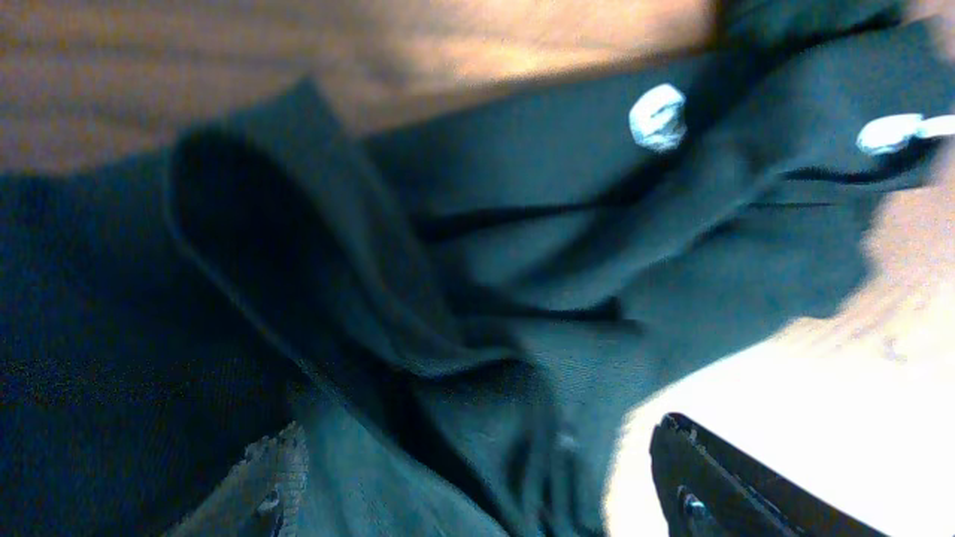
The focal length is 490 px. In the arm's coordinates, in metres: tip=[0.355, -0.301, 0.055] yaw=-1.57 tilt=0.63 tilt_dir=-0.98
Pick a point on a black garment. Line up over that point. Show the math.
Black garment: at (482, 270)
Going straight down, the gripper lands at: (392, 374)
Gap right in the picture ≈ 0.028 m
Gap up in the picture ≈ 0.028 m
Picture right, in the arm's axes = (cos(yaw), sin(yaw)) = (cos(-1.57), sin(-1.57)) = (0.001, -1.000)
Picture up, in the arm's axes = (-sin(yaw), cos(yaw)) = (1.000, 0.001)
Move = gap right × picture right + gap up × picture up = 0.028 × (0.001, -1.000) + 0.028 × (1.000, 0.001) = (0.028, -0.028) m
New position = tip + move = (0.355, -0.301) + (0.028, -0.028) = (0.383, -0.329) m
Distance to move = √(0.028² + (-0.028)²) = 0.040 m
Lined up already (within 0.02 m)? 0.040 ≥ 0.02, so no
